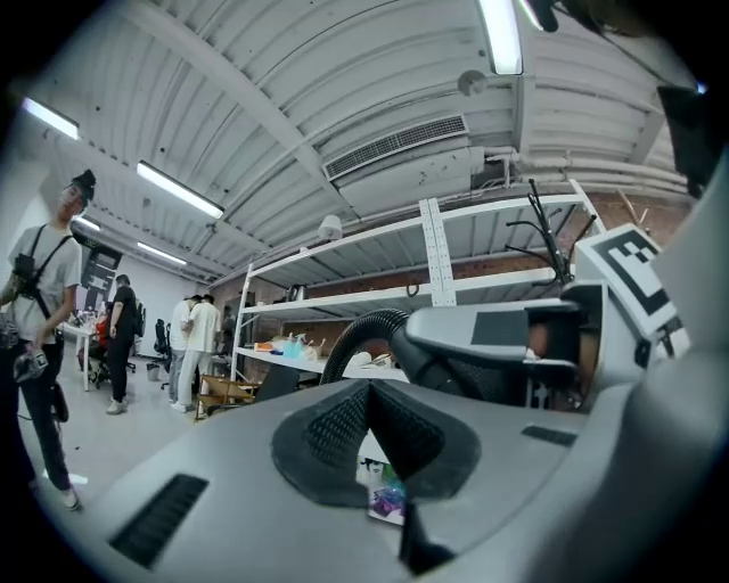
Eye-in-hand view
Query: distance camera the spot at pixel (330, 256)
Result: Roughly 146 centimetres.
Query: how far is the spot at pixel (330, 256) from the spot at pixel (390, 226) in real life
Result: Best guess: 62 centimetres.
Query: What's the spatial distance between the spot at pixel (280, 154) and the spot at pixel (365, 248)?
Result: ~148 centimetres
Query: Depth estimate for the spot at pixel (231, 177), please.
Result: Roughly 158 centimetres from the viewpoint.
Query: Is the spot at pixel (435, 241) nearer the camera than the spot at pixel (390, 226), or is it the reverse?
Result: The spot at pixel (435, 241) is in front.
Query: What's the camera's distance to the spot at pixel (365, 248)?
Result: Roughly 133 centimetres from the viewpoint.
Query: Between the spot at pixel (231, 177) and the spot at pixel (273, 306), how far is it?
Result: Approximately 182 centimetres.
